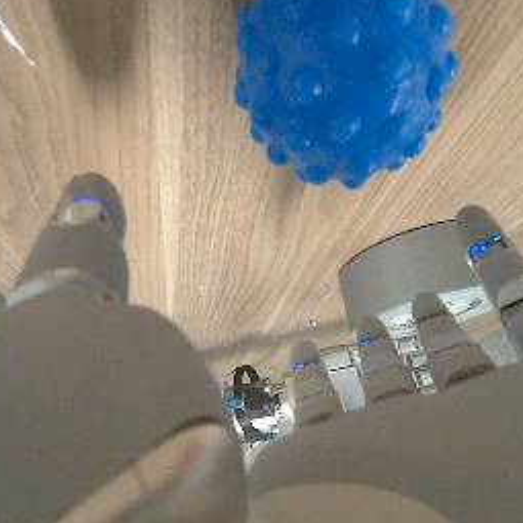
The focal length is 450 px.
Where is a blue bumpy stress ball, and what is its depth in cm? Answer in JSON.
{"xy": [345, 23], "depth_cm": 10.4}
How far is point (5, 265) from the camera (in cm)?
26.7
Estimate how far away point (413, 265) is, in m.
0.33
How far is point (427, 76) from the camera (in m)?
0.11
